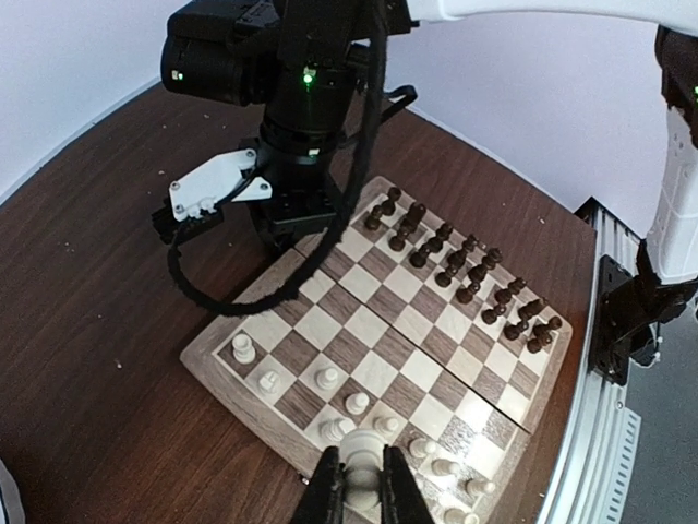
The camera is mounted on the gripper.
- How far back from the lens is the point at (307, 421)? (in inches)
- roughly 10 in
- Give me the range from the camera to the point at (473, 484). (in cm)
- roughly 26 cm
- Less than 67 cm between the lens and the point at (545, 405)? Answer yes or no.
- yes
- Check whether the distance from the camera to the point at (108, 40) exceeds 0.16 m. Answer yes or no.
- yes
